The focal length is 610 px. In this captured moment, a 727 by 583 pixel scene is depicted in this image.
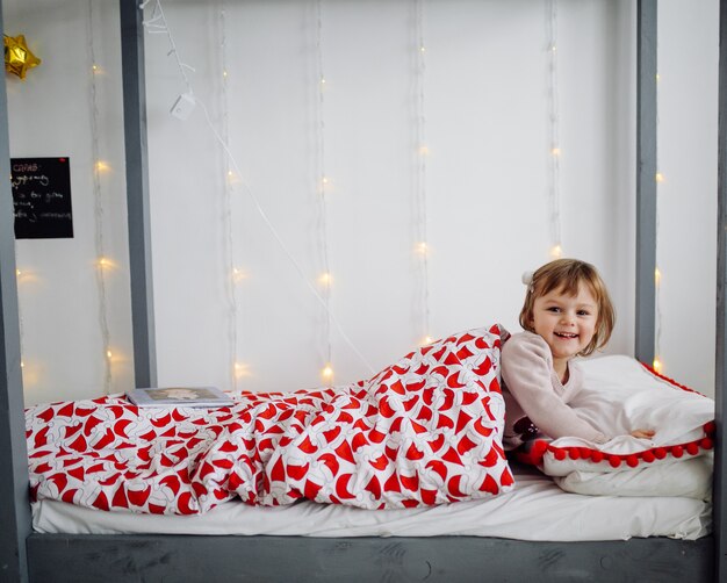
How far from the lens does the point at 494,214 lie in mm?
2342

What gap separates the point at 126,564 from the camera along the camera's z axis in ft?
4.23

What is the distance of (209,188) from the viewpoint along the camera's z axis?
7.77 ft

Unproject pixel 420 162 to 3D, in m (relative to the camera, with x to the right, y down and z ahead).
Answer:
(0.22, -0.50, 2.34)

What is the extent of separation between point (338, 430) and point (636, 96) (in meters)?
1.67

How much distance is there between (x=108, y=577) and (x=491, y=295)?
5.26 feet

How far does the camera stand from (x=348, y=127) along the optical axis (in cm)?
233

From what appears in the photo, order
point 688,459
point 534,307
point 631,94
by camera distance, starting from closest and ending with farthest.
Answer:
point 688,459, point 534,307, point 631,94

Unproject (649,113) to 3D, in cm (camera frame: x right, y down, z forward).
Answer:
(101, -63, 215)

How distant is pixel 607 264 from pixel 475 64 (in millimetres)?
911

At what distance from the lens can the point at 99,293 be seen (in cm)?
242

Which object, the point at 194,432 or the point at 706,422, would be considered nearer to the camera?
the point at 706,422

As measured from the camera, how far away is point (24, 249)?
241cm

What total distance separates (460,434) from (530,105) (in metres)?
1.49

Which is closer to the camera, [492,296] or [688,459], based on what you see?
[688,459]

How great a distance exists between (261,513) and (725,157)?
3.90 ft

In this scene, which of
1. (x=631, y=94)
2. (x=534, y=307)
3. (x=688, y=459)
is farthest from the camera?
(x=631, y=94)

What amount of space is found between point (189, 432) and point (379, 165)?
1242 mm

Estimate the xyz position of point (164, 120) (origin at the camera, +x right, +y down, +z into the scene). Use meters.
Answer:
(-0.77, -0.66, 2.35)

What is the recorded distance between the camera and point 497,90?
2.31 meters

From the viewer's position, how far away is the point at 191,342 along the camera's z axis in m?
2.42

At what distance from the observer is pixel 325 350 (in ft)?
7.86

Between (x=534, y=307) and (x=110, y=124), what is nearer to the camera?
(x=534, y=307)
